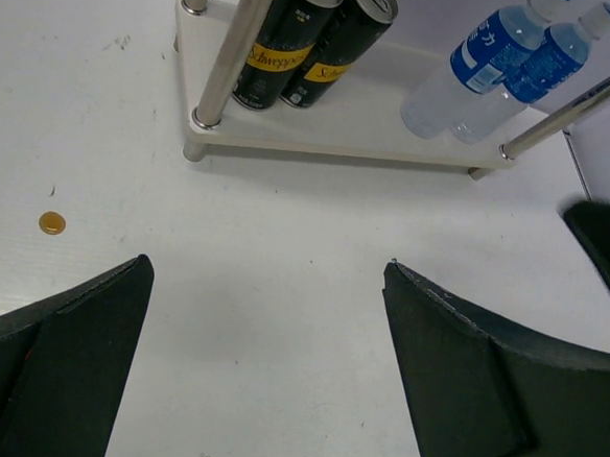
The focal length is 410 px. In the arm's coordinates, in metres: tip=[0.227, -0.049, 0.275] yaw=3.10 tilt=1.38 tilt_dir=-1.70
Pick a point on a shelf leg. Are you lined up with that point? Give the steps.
Shelf leg: at (217, 85)
Going straight down, the gripper lands at: (155, 363)
Offset right in the image: about 0.000 m
Offset up in the image: about 0.219 m
Image right, in the arm's axes = (cos(yaw), sin(yaw)) = (cos(3.10), sin(3.10)) = (-0.999, 0.042)
Image up, in the arm's axes = (-sin(yaw), cos(yaw)) = (-0.042, -0.999)
Move = offset right * image right + offset up * image up = 0.000 * (-0.999, 0.042) + 0.219 * (-0.042, -0.999) = (-0.009, -0.219) m
New position = tip + move = (0.227, -0.049) + (-0.009, -0.219) = (0.218, -0.268) m
Distance to move = sqrt((-0.009)^2 + (-0.219)^2) = 0.219 m
Lined up (within 0.02 m)? 0.219 >= 0.02, so no
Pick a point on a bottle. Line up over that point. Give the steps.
Bottle: at (510, 34)
Going straight down, the gripper lands at: (155, 363)
Offset right in the image: about 0.267 m
Offset up in the image: about 0.306 m
Image right, in the arm's axes = (cos(yaw), sin(yaw)) = (cos(3.10), sin(3.10)) = (-0.999, 0.042)
Image up, in the arm's axes = (-sin(yaw), cos(yaw)) = (-0.042, -0.999)
Move = offset right * image right + offset up * image up = 0.267 * (-0.999, 0.042) + 0.306 * (-0.042, -0.999) = (-0.280, -0.294) m
New position = tip + move = (0.227, -0.049) + (-0.280, -0.294) = (-0.053, -0.343) m
Distance to move = sqrt((-0.280)^2 + (-0.294)^2) = 0.406 m
Lined up already (within 0.02 m)? 0.406 >= 0.02, so no
